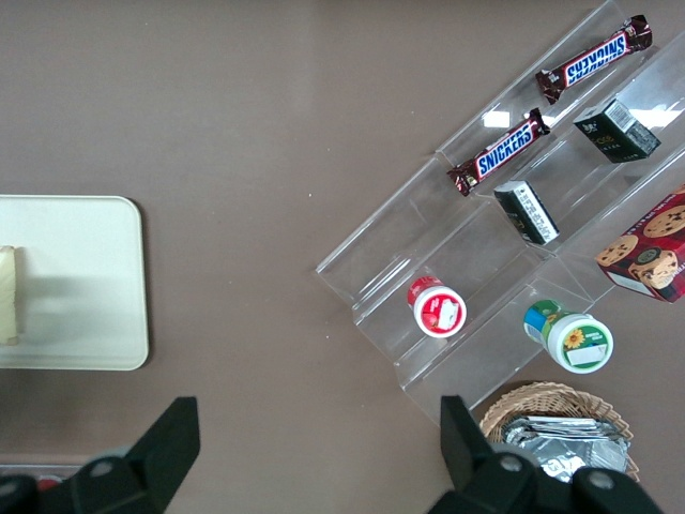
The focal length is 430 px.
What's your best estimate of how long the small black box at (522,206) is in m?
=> It's about 0.078 m long.
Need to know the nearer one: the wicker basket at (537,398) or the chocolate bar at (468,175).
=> The chocolate bar, it seems.
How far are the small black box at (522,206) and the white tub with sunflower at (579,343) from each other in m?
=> Somewhere around 0.143 m.
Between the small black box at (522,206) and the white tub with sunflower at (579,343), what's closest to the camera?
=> The white tub with sunflower is closer.
